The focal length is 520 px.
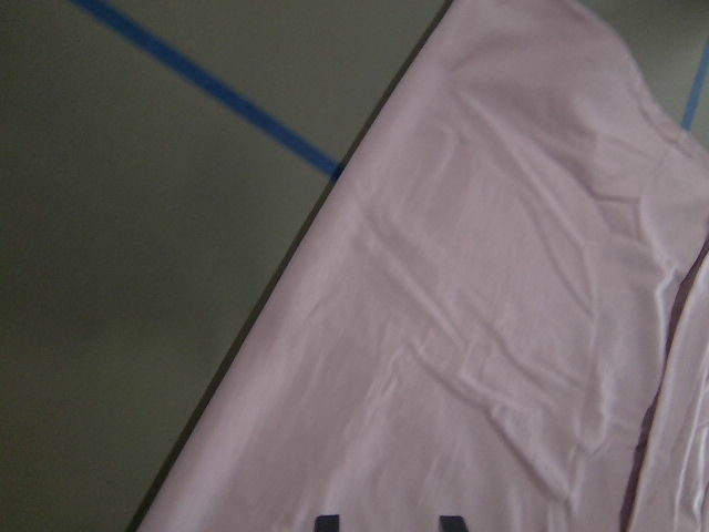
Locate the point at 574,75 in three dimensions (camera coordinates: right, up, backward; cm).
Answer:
(15.1, 13.3, -35.4)

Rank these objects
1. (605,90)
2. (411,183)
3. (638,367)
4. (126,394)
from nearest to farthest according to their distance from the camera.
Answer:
(126,394), (411,183), (638,367), (605,90)

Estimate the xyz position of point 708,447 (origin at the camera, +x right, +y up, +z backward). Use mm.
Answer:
(249, -125, -360)

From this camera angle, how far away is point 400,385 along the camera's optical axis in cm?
26.9

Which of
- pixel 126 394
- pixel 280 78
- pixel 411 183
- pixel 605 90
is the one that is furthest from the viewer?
pixel 605 90

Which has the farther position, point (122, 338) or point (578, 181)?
point (578, 181)

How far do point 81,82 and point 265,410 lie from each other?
0.17m

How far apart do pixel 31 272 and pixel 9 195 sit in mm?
33

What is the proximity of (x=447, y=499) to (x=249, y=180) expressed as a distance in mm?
193

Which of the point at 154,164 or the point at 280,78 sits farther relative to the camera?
the point at 280,78

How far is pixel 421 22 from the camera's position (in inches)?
12.14

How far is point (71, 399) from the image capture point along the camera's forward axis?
0.686 feet

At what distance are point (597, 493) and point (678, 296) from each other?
0.509 feet

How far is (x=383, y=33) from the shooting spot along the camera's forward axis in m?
0.30

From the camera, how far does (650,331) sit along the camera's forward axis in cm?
35.2

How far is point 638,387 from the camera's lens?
0.34m

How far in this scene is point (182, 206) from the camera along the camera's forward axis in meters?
0.24

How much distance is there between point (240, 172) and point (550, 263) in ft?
0.64

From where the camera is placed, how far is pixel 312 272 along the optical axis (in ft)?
0.84

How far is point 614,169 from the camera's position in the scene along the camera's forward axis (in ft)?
1.18

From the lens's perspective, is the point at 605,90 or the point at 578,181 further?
the point at 605,90

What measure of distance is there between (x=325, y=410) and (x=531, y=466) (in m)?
0.13

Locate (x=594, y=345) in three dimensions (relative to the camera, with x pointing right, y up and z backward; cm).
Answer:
(15.3, -4.9, -32.9)
